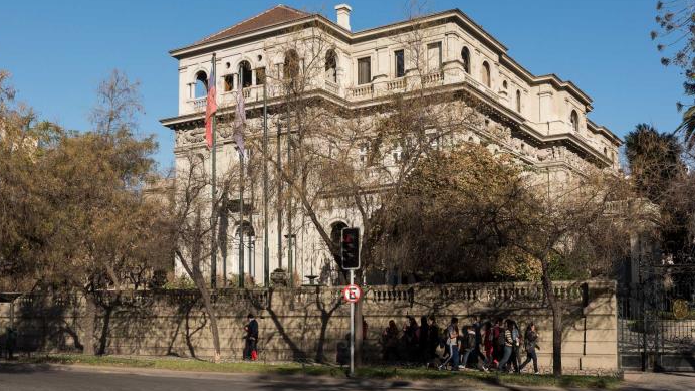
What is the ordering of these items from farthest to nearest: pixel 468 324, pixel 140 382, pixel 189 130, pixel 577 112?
pixel 577 112
pixel 189 130
pixel 468 324
pixel 140 382

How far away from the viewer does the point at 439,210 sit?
88.6 ft

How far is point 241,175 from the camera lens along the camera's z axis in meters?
28.6

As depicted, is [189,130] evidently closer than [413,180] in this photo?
No

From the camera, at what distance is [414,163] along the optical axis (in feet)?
80.7

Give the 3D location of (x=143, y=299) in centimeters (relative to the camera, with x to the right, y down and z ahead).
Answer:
(-818, 414, 3488)

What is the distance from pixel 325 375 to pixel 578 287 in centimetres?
798

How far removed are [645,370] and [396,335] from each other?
761cm

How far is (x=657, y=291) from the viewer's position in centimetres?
2464

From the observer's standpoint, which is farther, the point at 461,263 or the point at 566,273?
the point at 566,273

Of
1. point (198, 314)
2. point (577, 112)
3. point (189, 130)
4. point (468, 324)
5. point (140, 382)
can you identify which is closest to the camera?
point (140, 382)

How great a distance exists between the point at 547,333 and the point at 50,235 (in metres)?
16.2

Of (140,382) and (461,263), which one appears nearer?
(140,382)

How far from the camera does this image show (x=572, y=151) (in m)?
70.7

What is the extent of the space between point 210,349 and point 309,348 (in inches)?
178

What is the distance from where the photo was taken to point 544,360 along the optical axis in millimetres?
26003

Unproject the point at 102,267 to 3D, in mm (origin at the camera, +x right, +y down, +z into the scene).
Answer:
(-8500, 2513, 30287)

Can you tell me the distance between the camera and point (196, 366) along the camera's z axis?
2634 centimetres

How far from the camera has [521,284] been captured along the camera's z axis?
1046 inches

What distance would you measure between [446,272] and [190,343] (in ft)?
33.4

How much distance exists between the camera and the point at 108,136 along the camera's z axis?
3174cm

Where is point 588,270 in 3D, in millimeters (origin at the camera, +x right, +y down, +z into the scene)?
(8578, 2686, 30707)

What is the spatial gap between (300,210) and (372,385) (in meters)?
8.43
